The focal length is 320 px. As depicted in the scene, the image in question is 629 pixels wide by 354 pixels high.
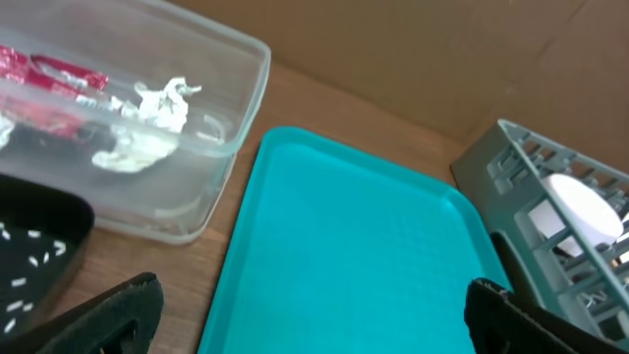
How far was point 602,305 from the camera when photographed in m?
0.278

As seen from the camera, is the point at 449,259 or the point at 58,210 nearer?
the point at 58,210

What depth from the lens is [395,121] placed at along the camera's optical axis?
579 mm

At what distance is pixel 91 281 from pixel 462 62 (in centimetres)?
57.5

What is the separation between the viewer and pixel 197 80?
0.341 m

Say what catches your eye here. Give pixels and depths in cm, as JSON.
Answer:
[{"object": "tub", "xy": [221, 158], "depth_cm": 19.6}, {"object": "teal tray", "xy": [344, 247], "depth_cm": 31.6}]

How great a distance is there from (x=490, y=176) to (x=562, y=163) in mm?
179

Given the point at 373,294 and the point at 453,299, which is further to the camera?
the point at 453,299

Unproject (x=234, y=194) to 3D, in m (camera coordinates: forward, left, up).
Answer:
(0.310, 0.079, -0.015)

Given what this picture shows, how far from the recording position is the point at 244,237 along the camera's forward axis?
0.273 metres

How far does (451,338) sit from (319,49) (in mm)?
461

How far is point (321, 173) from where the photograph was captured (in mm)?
385

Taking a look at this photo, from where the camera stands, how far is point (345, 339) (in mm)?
247

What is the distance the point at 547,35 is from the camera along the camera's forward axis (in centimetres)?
49.6

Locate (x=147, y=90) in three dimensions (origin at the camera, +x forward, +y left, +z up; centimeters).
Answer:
(31.4, 16.6, 8.6)

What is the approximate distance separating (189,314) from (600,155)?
778 millimetres

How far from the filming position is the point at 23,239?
0.207 metres

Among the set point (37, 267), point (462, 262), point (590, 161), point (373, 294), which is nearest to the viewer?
point (37, 267)
